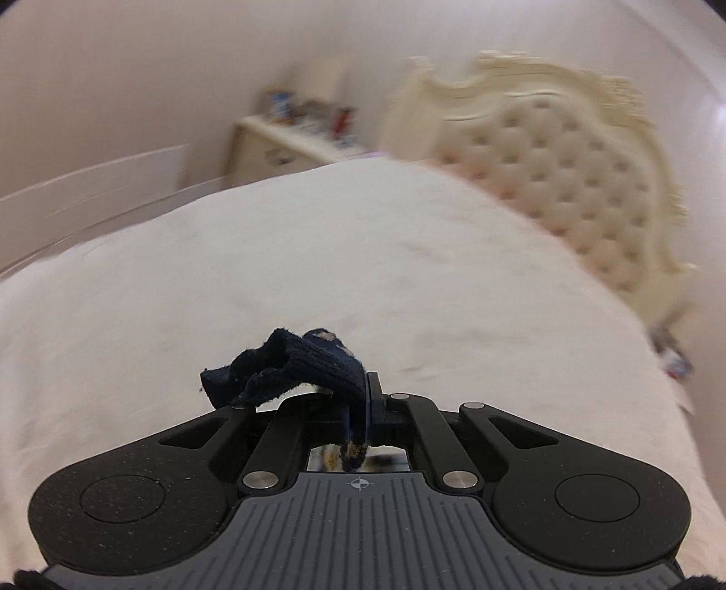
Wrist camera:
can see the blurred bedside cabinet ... True
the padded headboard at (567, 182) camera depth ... 1.161 metres
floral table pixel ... No floral table visible
